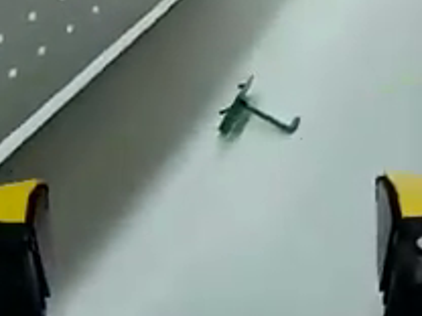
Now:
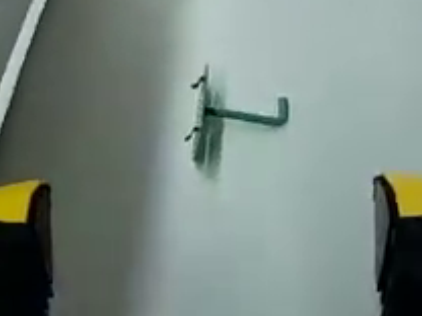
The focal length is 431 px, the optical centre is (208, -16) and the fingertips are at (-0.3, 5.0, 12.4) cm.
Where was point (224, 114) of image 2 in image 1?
[252, 110]
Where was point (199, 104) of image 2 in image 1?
[238, 94]
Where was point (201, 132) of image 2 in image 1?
[231, 115]
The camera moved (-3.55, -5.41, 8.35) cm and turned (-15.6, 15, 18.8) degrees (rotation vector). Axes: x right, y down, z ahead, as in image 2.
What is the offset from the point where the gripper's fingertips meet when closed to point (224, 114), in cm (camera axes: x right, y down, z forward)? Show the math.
Match in image 1: (252, 110)
Lens distortion: small
With the camera's turn undone = (252, 110) rotated by (15.6, -15, -18.8) degrees = (158, -11)
Parallax in y = -11 − 114 = -125 px
Pixels from centre = -11 − (-16) = 5 px
Depth = (focal length × move down − pixels from centre × move ahead) ÷ parallax = (431 × (-5.41) − 5 × 8.35) ÷ (-125) = (-2331.71 − 41.75) ÷ (-125) = -2373.46 ÷ (-125) = 19.0 cm
Right of the camera ≈ 0.7 cm
Down from the camera ≈ 5.9 cm
From the fingertips = (right, down, depth) − fingertips = (0.7, 5.9, 19.0) − (-0.3, 5.0, 12.4) = (1.0, 0.9, 6.6) cm
Between the fingers? no
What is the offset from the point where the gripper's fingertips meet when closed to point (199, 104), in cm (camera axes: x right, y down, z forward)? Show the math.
Match in image 1: (238, 94)
Lens distortion: small
With the camera's turn undone = (238, 94) rotated by (15.6, -15, -18.8) degrees = (141, -21)
Parallax in y = -21 − 104 = -125 px
Pixels from centre = -21 − (-16) = -5 px
Depth = (focal length × move down − pixels from centre × move ahead) ÷ parallax = (431 × (-5.41) − (-5) × 8.35) ÷ (-125) = (-2331.71 − (-41.75)) ÷ (-125) = -2289.96 ÷ (-125) = 18.3 cm
Right of the camera ≈ -0.4 cm
Down from the camera ≈ 5.3 cm
From the fingertips = (right, down, depth) − fingertips = (-0.4, 5.3, 18.3) − (-0.3, 5.0, 12.4) = (-0.1, 0.3, 5.9) cm
Between the fingers? no
